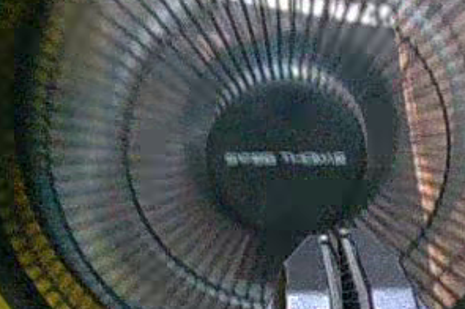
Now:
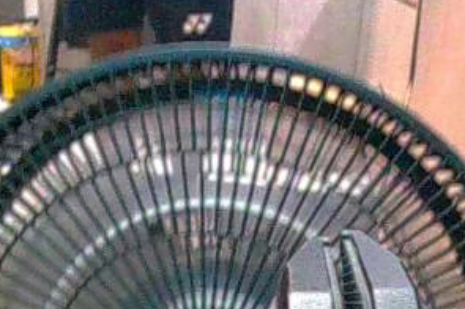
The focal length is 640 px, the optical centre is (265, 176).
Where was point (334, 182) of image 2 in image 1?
out of view
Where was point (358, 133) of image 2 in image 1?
out of view
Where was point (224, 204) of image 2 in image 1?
out of view
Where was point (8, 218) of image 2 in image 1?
out of view
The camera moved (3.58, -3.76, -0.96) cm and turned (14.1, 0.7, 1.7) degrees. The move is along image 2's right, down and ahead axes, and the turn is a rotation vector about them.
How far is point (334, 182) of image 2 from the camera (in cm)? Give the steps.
Match in image 1: out of view, so can't triangulate
Depth ≈ 33.6 cm
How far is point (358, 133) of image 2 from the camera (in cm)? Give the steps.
Match in image 1: out of view, so can't triangulate
Depth ≈ 33.5 cm
